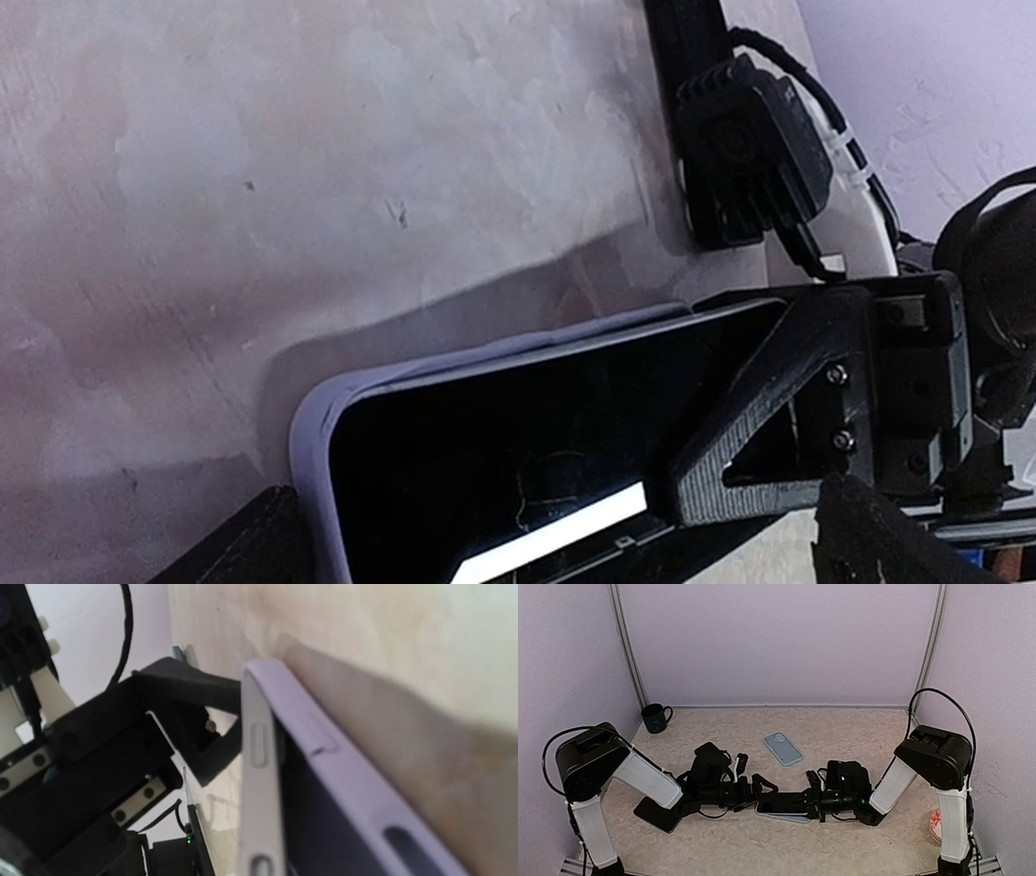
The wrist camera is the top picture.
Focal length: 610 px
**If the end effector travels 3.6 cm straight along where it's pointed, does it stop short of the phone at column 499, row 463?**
nope

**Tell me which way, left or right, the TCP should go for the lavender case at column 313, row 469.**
left

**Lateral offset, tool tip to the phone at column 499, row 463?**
left by 1 cm

